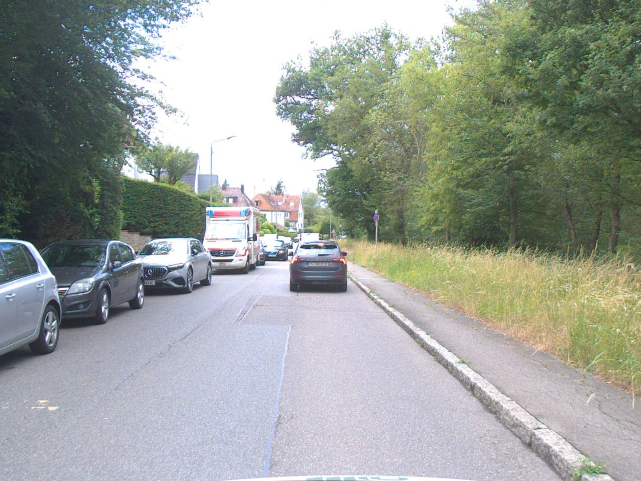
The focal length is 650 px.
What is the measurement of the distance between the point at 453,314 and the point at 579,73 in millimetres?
5097

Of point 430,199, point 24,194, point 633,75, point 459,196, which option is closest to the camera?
point 633,75

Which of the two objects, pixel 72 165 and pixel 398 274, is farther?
pixel 398 274

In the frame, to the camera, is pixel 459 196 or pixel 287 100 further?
pixel 287 100

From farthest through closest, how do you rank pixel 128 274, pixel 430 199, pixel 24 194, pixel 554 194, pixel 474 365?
1. pixel 430 199
2. pixel 554 194
3. pixel 24 194
4. pixel 128 274
5. pixel 474 365

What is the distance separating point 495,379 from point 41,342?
5.56 meters

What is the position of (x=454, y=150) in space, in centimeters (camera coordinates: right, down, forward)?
(589, -379, 2840)

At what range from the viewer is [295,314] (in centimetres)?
1308

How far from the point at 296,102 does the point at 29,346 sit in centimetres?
5278

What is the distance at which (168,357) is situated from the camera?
8.25 m

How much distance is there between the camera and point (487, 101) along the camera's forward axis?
25597 mm

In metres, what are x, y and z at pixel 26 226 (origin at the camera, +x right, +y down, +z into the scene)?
(-8.20, -0.38, 18.08)

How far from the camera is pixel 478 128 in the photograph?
26072mm

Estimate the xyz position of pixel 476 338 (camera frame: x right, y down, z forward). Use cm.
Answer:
(231, 138, 953)

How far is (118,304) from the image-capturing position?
1239 cm

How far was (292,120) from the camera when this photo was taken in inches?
2222

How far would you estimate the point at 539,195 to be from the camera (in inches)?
1070

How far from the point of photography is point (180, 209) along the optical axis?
41.3 metres

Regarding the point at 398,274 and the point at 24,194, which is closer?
the point at 24,194

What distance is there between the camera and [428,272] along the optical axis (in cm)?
2013

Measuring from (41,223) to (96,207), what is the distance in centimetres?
389

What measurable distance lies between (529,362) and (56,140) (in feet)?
40.9

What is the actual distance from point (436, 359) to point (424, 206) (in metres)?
26.6
